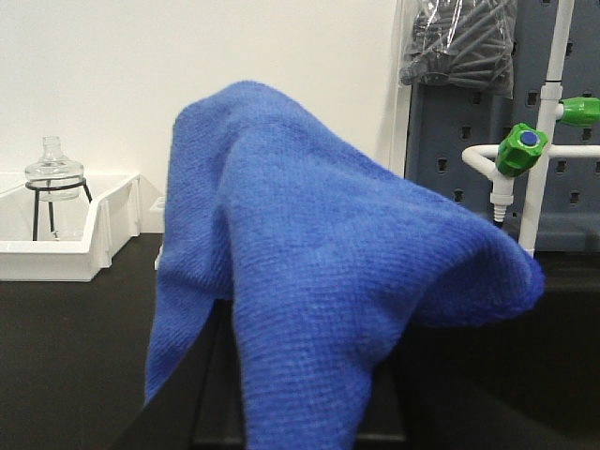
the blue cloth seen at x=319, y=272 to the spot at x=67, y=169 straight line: 698 mm.
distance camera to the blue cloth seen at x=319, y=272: 82 mm.
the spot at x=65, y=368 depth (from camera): 469 mm.
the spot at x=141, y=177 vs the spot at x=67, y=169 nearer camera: The spot at x=67, y=169.
